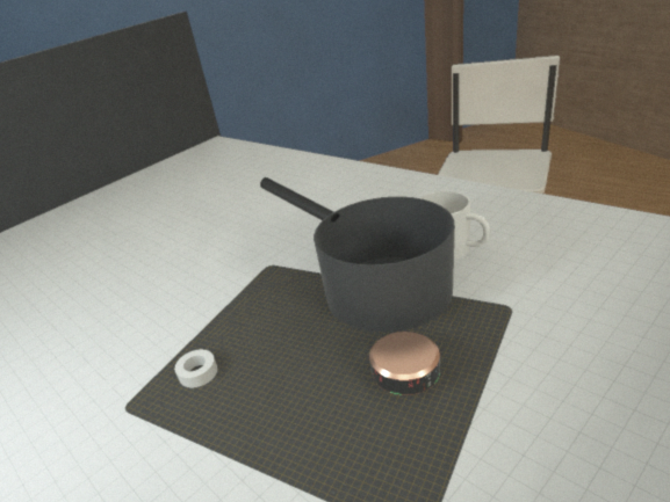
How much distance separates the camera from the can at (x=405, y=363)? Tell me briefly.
The can at (x=405, y=363) lies at roughly 593mm from the camera.
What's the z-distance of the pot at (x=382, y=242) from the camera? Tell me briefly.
From the lens, the pot at (x=382, y=242) is about 844mm away.
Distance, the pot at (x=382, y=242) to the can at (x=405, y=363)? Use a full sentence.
The Euclidean distance from the pot at (x=382, y=242) to the can at (x=405, y=363) measures 292mm.
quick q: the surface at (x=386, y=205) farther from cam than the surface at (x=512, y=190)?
no
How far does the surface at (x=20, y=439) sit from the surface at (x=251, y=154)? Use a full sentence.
The actual distance between the surface at (x=251, y=154) and the surface at (x=20, y=439) is close to 1005mm.
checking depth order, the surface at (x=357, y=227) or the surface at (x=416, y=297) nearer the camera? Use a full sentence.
Looking at the surface at (x=357, y=227) and the surface at (x=416, y=297), what sits nearer the lens is the surface at (x=416, y=297).
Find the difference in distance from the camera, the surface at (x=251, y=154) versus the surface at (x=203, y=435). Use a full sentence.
The difference in camera distance, the surface at (x=251, y=154) minus the surface at (x=203, y=435), is 865mm.
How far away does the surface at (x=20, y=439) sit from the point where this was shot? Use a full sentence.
From where the picture was taken, the surface at (x=20, y=439) is about 608mm away.
